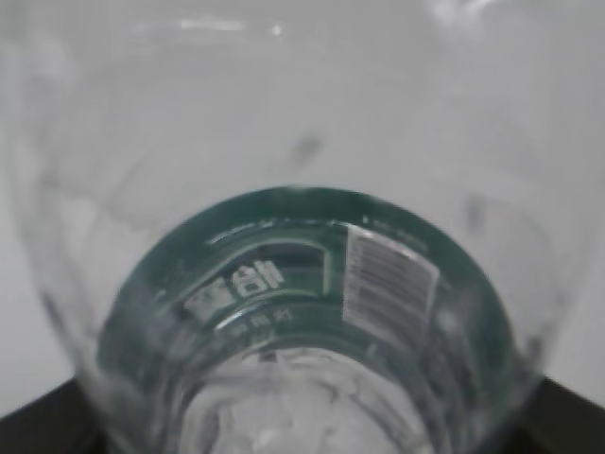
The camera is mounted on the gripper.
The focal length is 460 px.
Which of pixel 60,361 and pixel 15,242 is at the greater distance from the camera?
pixel 15,242
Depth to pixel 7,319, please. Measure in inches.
13.9
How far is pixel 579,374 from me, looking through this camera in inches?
19.9
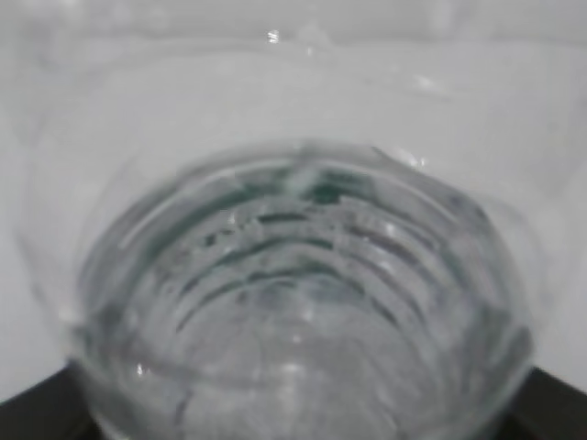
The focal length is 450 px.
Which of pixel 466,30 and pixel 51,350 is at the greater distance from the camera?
pixel 466,30
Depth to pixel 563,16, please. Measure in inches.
15.0
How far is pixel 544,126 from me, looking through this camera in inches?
10.9
